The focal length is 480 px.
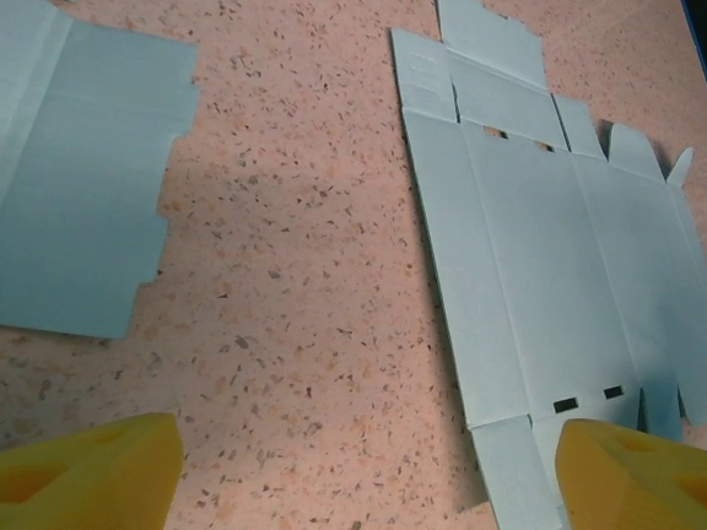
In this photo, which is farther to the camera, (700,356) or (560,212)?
(700,356)

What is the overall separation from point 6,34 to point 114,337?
0.306ft

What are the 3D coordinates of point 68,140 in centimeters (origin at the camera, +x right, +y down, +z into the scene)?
(-8.4, -3.7, 14.1)

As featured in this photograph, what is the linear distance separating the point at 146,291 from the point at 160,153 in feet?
0.149

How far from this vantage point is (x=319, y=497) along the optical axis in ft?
0.516

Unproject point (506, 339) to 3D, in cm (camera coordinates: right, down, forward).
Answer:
(7.3, 3.6, 22.8)

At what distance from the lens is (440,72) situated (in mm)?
251

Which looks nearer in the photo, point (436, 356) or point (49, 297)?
point (49, 297)

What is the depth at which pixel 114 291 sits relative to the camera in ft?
0.450

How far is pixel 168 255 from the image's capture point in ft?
0.490

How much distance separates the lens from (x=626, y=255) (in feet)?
1.046

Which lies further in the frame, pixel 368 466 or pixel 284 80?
pixel 284 80

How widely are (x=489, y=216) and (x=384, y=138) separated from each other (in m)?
0.070

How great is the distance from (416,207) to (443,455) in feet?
0.348

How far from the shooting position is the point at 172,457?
0.092 m

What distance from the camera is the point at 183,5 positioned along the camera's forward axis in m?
0.174

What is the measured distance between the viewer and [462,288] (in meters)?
0.219

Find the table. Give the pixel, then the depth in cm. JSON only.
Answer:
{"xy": [302, 280], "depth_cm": 17.4}
